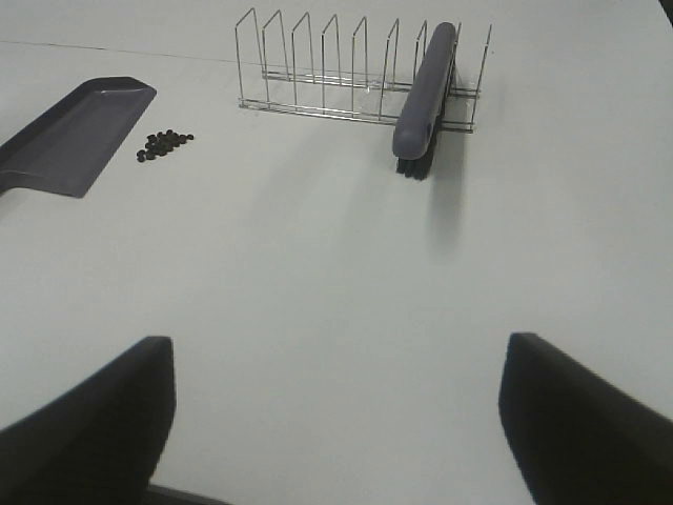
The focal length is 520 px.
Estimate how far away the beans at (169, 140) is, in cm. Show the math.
Actual size ≈ 6.1 cm
Edge pixels: (136, 153), (187, 134)
Apparent size = √((187 - 136)² + (153 - 134)²) = 54 px
Depth = focal length · actual size / apparent size = 520 · 6.1 / 54 = 58.7 cm
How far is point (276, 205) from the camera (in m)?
0.54
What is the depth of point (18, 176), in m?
0.55
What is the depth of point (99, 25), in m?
0.83
